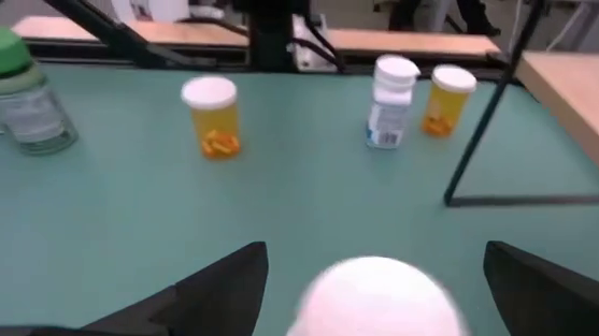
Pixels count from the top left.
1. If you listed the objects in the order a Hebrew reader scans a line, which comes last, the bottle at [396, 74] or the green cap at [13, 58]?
The green cap.
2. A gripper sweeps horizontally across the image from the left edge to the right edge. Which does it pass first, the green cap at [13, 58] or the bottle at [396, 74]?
The green cap.
